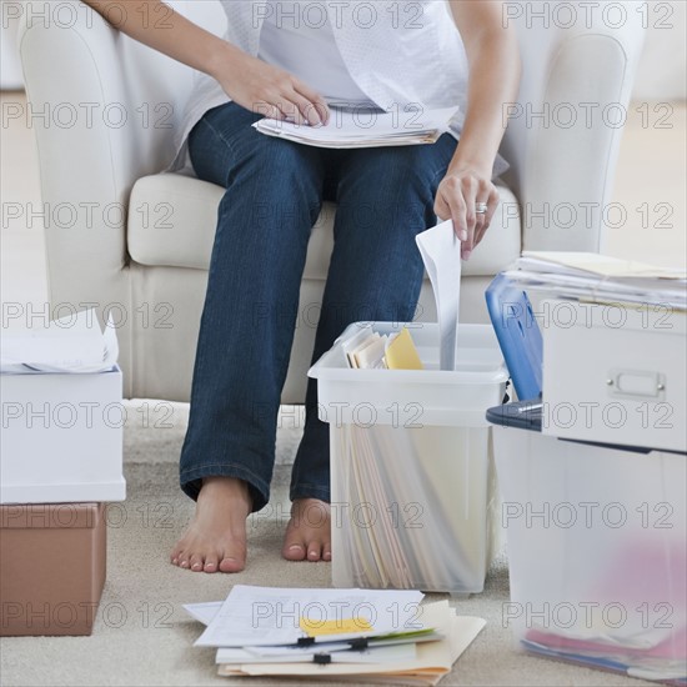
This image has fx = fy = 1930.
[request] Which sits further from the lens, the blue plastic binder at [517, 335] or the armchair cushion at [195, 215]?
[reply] the armchair cushion
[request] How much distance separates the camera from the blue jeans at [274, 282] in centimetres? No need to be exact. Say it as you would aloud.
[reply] two hundred sixty-four centimetres
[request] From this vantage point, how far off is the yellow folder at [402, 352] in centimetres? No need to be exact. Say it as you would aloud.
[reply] two hundred forty-eight centimetres
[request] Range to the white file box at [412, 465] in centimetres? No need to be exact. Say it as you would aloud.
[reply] two hundred forty-four centimetres
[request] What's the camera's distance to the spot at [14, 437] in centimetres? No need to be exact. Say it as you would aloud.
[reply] two hundred twenty-nine centimetres
